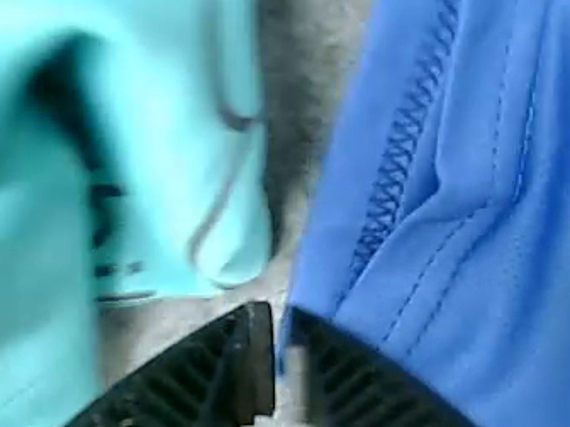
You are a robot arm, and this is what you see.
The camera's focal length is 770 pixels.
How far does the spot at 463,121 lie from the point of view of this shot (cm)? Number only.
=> 13.7
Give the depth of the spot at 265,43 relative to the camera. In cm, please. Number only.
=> 14.5
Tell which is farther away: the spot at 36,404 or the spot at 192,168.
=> spot at 36,404
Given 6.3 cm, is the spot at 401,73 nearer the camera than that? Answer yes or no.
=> no
